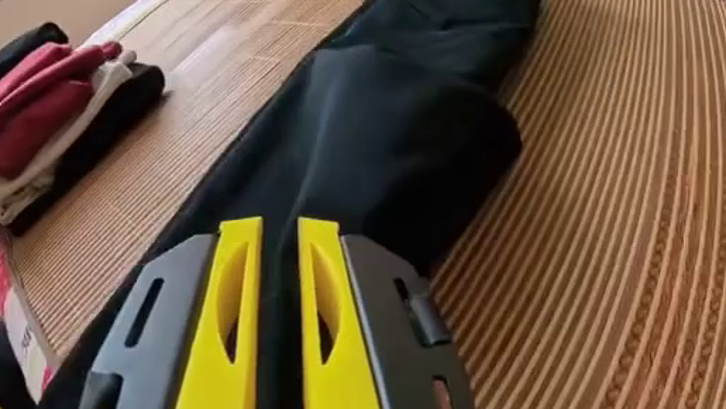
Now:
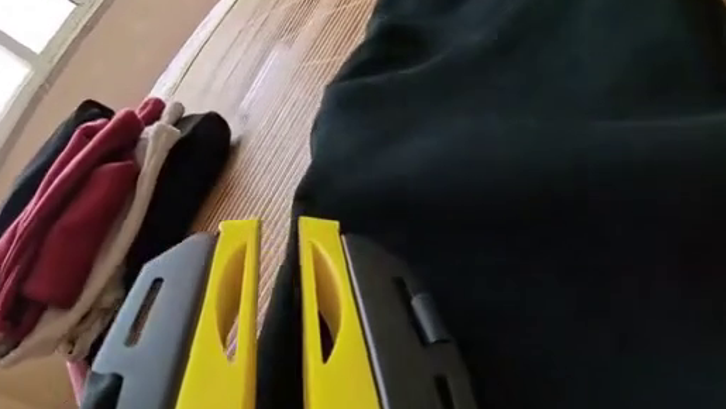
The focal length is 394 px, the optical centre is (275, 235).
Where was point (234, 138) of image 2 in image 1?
[165, 91]
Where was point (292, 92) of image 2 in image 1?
[217, 72]
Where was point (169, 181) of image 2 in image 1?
[110, 109]
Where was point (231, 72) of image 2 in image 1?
[178, 38]
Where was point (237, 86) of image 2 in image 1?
[179, 51]
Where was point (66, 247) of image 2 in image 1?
[23, 133]
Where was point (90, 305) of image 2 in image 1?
[27, 182]
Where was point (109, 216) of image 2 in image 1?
[61, 120]
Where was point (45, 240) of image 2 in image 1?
[8, 124]
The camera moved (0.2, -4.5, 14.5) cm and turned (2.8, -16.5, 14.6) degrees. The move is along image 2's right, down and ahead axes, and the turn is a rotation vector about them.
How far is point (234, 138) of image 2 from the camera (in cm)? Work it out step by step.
In image 1: (165, 91)
Lens distortion: too large to triangulate
Estimated depth ≈ 41.2 cm
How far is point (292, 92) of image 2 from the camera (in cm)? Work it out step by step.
In image 1: (217, 72)
Lens distortion: too large to triangulate
Estimated depth ≈ 36.7 cm
